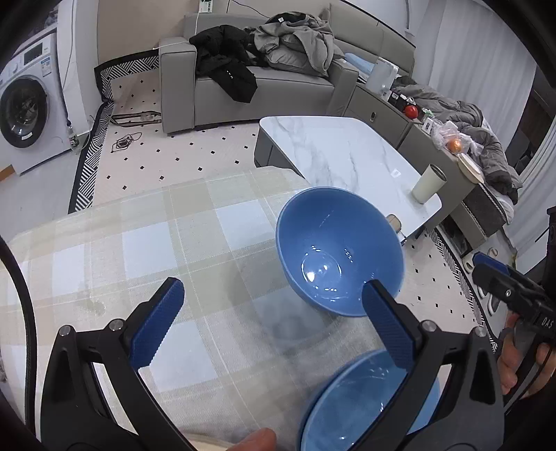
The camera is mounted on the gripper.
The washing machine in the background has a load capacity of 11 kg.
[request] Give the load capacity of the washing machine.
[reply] 11 kg
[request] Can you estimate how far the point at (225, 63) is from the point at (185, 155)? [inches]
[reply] My estimate is 29.2 inches.
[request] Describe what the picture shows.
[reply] An open black gripper is above a pale checked surface with two blue round containers, with a grey sofa, a white-topped table and a washing machine in the background.
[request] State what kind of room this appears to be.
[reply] A living area
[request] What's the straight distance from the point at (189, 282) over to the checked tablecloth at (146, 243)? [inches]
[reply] Best guess: 4.4 inches.
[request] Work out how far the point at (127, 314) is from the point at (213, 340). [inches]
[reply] Close to 5.6 inches.
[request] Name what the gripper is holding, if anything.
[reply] Nothing
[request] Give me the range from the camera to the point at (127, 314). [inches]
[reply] 9.7 inches, roughly.
